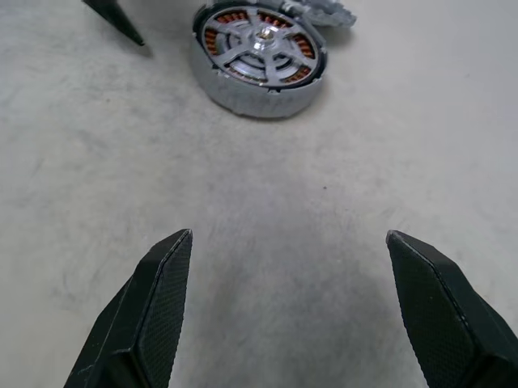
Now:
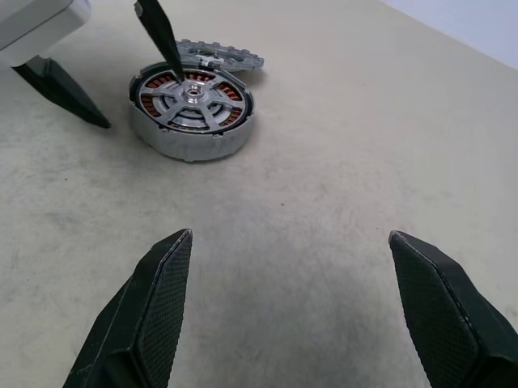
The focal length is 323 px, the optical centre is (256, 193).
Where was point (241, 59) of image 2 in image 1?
[330, 12]
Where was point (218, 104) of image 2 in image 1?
[287, 57]
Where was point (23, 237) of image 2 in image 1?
[50, 148]
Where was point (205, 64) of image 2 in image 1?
[286, 8]
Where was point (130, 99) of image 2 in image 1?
[193, 29]
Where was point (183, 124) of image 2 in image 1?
[241, 70]
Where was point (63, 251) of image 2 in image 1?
[83, 174]
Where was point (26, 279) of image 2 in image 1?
[41, 191]
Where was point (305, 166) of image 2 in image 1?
[364, 152]
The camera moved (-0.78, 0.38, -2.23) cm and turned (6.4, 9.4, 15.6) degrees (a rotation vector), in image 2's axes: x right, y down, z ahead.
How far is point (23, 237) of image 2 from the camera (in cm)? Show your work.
Match in image 1: (50, 148)
Lens distortion: small
Without the rotation = (50, 148) rotated by (-6.4, -9.4, -15.6) degrees = (-34, 253)
Disparity in x = -34 - 23 = -57 px
Pixels from centre = -34 - 256 = -290 px
Depth = (focal length * move right - pixels from centre * move ahead) / disparity = (323 * (-0.78) - (-290) * (-2.23)) / (-57) = (-251.94 - 646.7) / (-57) = -898.64 / (-57) = 15.8 cm
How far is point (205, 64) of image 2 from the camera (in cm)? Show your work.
Match in image 1: (286, 8)
Lens distortion: small
Without the rotation = (286, 8) rotated by (-6.4, -9.4, -15.6) degrees = (189, 57)
Disparity in x = 189 - 205 = -16 px
Pixels from centre = 189 - 256 = -67 px
Depth = (focal length * move right - pixels from centre * move ahead) / disparity = (323 * (-0.78) - (-67) * (-2.23)) / (-16) = (-251.94 - 149.41) / (-16) = -401.35 / (-16) = 25.1 cm
